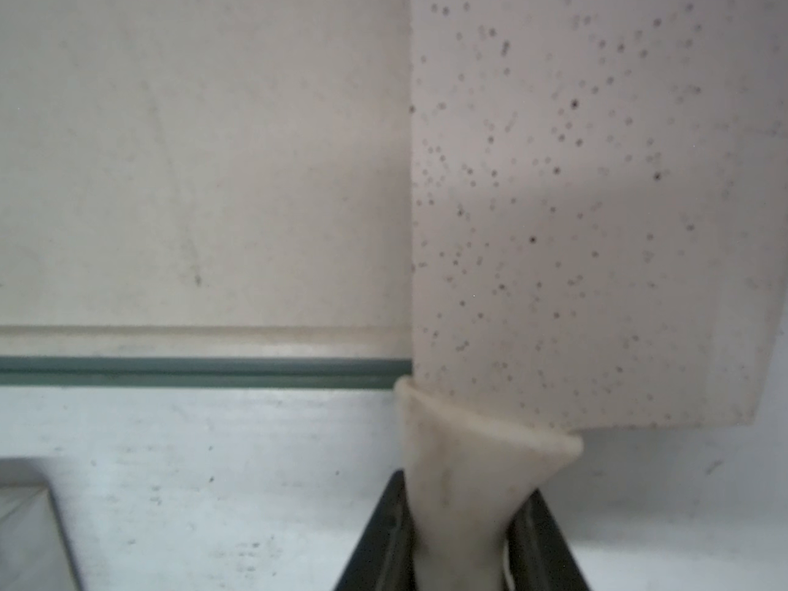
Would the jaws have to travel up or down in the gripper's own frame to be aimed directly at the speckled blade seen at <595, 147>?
up
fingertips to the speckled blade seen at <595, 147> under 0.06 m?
no
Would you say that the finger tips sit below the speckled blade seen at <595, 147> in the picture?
yes
